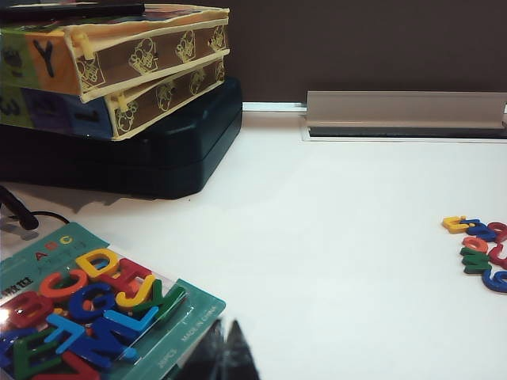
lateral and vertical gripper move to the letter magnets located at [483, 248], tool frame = 9 inches to the right and 6 inches down
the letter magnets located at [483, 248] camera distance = 14 inches
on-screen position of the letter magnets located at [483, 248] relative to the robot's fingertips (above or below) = above
